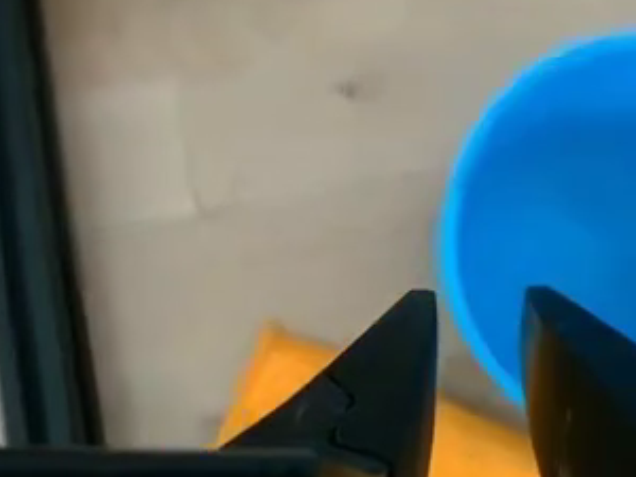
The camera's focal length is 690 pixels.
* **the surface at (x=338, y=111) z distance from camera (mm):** 218
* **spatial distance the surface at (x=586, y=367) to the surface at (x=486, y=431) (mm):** 136
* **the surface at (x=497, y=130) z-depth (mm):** 127
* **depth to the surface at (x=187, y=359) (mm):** 216
